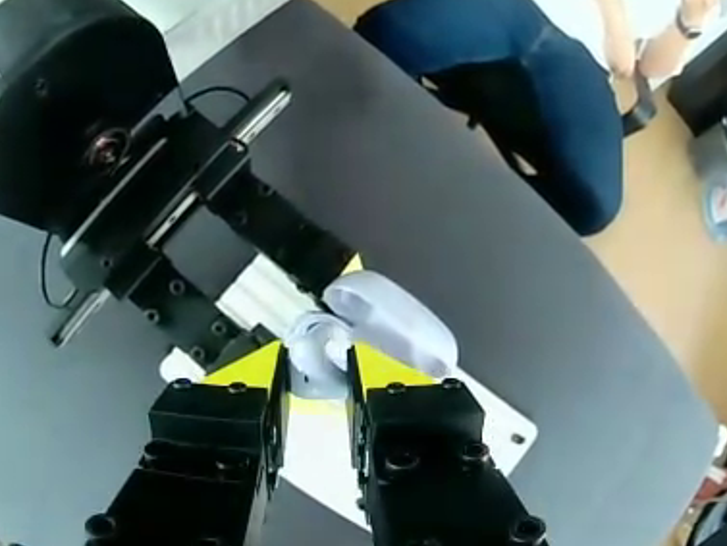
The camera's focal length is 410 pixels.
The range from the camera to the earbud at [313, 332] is 12 centimeters.
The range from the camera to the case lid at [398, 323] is 12 centimeters.
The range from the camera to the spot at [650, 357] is 38 centimeters.
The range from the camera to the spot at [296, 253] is 14 centimeters.
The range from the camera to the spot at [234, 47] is 34 centimeters.
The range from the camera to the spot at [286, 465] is 30 centimeters.
